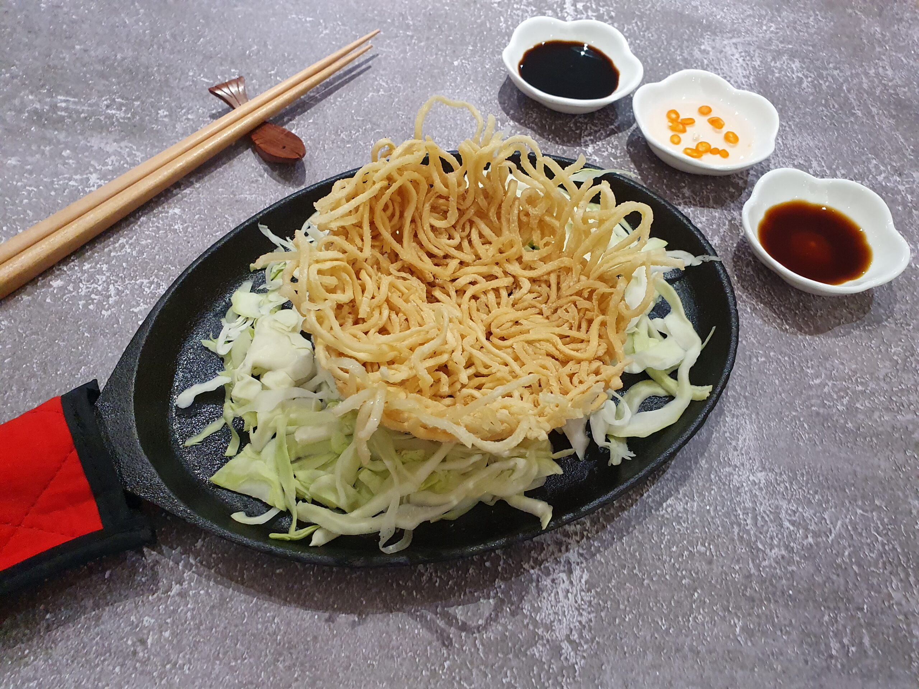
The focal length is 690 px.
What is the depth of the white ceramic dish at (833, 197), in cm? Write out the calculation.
Endpoints: (746, 237), (903, 237)
Real span ≈ 7.3 cm
Span in pixels = 903 − 746 = 157 px
Distance = focal length × real span ÷ span in pixels = 690 × 7.3 ÷ 157 = 32.1 cm
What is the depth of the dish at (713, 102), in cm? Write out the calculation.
Endpoints: (636, 122), (779, 122)
Real span ≈ 7.4 cm
Span in pixels = 779 − 636 = 143 px
Distance = focal length × real span ÷ span in pixels = 690 × 7.4 ÷ 143 = 35.7 cm
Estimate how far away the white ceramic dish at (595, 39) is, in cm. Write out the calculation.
Endpoints: (504, 63), (641, 63)
Real span ≈ 7.4 cm
Span in pixels = 641 − 504 = 137 px
Distance = focal length × real span ÷ span in pixels = 690 × 7.4 ÷ 137 = 37.3 cm
